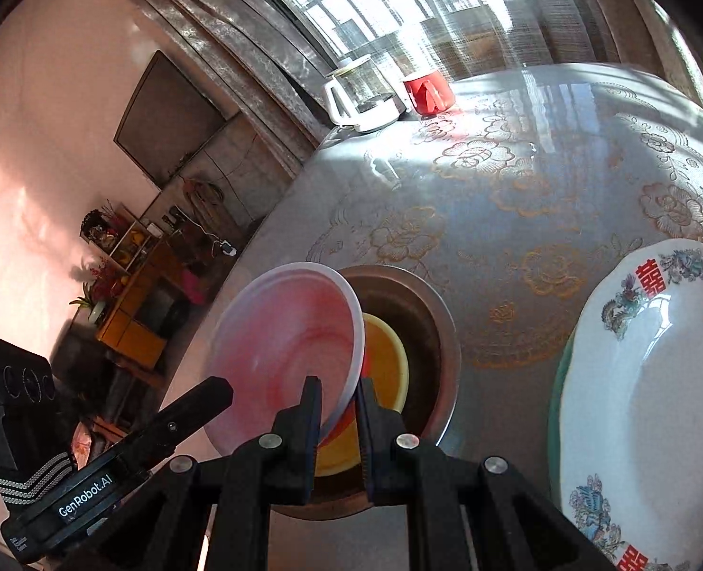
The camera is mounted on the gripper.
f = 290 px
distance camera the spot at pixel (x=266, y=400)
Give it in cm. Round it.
17cm
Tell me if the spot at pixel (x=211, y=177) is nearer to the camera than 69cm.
No
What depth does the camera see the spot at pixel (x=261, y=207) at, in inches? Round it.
67in
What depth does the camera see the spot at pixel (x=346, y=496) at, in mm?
115mm
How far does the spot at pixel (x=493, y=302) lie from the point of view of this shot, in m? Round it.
0.20m
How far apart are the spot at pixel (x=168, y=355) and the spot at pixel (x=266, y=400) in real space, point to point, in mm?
2683mm
